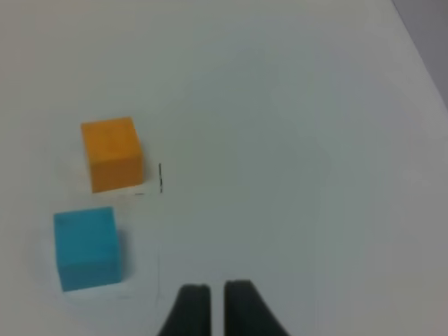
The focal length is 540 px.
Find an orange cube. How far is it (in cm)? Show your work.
Pixel: (114, 153)
Endpoints: (108, 120), (120, 188)
Span in the image = √((120 - 108)² + (188 - 120)²) = 69 px
Real span ≈ 5.4 cm
Depth = focal length × real span / span in the image = 540 × 5.4 / 69 = 42.3 cm
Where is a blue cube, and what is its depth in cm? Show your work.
Pixel: (90, 248)
Endpoints: (81, 209), (93, 286)
Span in the image = √((93 - 81)² + (286 - 209)²) = 78 px
Real span ≈ 5.4 cm
Depth = focal length × real span / span in the image = 540 × 5.4 / 78 = 37.4 cm
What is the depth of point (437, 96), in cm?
52.3
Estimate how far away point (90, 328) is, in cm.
35.9
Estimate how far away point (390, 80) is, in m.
0.53
